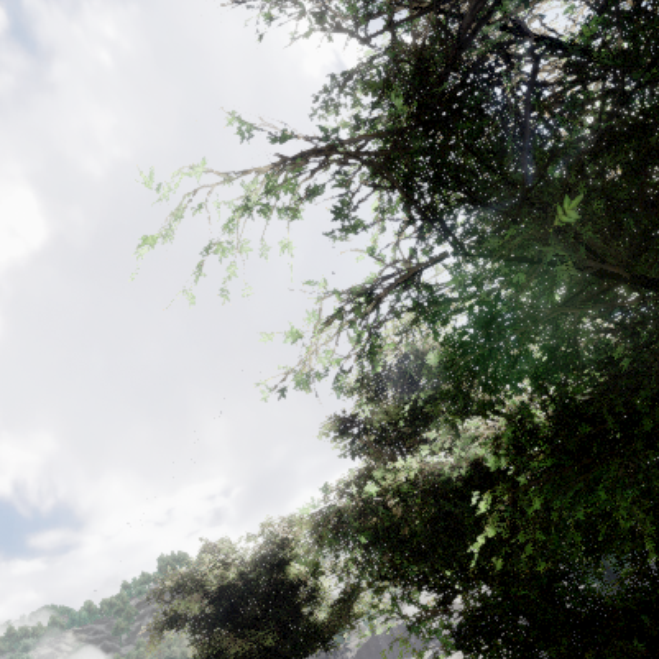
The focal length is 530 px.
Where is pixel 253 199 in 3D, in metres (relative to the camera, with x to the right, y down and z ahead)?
(-0.30, -0.50, 2.28)

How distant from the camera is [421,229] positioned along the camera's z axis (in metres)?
2.42

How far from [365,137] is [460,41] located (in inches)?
17.8

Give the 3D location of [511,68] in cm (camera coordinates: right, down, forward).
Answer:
(90, -123, 274)

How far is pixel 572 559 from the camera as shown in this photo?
16.1ft

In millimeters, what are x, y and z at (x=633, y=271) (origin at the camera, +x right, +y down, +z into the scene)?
(1350, -232, 2323)

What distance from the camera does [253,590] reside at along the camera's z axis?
66.8 feet

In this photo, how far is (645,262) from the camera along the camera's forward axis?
276 cm

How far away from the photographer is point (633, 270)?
2563 millimetres

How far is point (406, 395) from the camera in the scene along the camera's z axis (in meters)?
14.1

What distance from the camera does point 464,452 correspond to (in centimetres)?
500

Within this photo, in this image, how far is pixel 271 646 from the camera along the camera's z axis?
18659mm

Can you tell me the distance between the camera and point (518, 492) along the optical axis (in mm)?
2370
